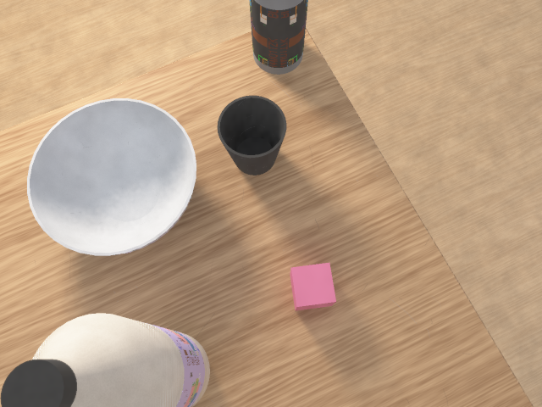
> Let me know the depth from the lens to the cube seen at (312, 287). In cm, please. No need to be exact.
50cm.
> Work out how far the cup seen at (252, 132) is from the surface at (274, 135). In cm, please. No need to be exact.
4cm.
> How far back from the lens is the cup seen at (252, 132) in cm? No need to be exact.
59cm.
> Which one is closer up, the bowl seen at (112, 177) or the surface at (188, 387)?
The surface at (188, 387).
